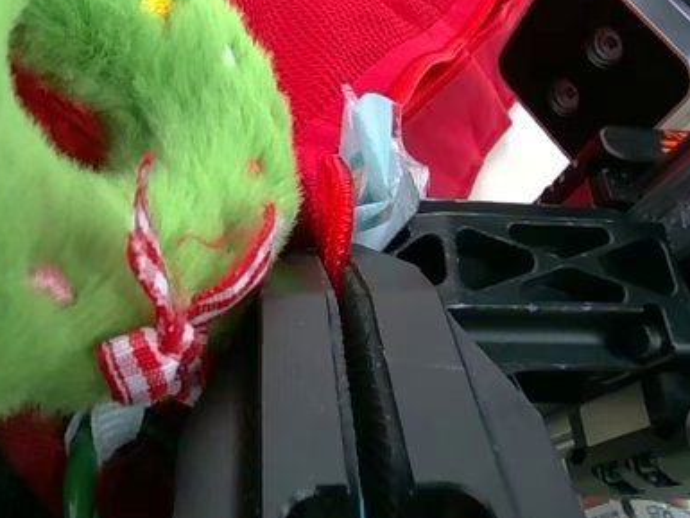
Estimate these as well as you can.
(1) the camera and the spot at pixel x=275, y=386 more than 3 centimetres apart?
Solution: Yes.
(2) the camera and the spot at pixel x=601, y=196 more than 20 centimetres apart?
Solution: No.
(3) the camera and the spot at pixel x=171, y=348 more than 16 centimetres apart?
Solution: No.
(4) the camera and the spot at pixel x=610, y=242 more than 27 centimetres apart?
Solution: No.
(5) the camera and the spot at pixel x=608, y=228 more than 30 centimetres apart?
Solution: No.
